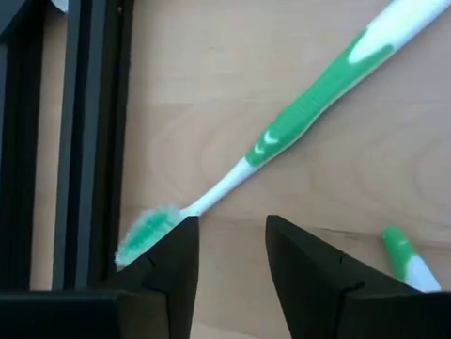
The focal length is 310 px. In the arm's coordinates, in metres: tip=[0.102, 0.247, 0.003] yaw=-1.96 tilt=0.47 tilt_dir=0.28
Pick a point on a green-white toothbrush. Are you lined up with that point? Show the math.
Green-white toothbrush: pixel (303, 119)
Spot straight below the gripper: (241, 217)
Offset right in the picture ~ 0.026 m
Offset up in the picture ~ 0.040 m
Picture right, in the arm's axes = (cos(yaw), sin(yaw)) = (cos(-1.96), sin(-1.96)) = (-0.379, -0.925)
Picture up, in the arm's axes = (-sin(yaw), cos(yaw)) = (0.925, -0.379)
Move = offset right * picture right + offset up * picture up = 0.026 * (-0.379, -0.925) + 0.040 * (0.925, -0.379) = (0.027, -0.039) m
Goal = tip + move = (0.102, 0.247) + (0.027, -0.039) = (0.129, 0.208) m
Length of the move = sqrt(0.027**2 + (-0.039)**2) = 0.047 m
Lined up (within 0.02 m)? 0.047 >= 0.02, so no
